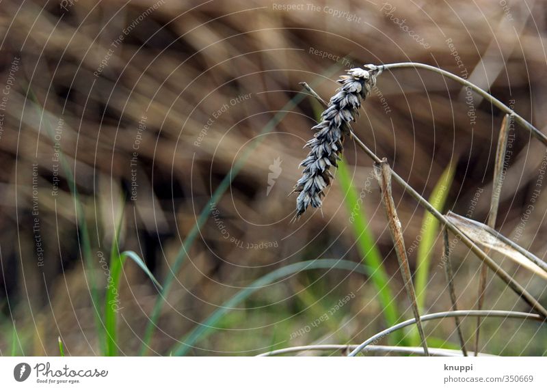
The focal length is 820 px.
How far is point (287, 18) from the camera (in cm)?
50.3
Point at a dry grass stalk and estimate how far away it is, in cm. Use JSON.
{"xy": [493, 216], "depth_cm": 35.9}
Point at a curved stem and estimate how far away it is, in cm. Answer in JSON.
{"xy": [369, 348], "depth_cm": 36.3}
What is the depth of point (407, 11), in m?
0.507
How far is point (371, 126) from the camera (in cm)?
51.7
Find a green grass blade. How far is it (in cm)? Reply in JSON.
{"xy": [207, 212], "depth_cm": 50.6}
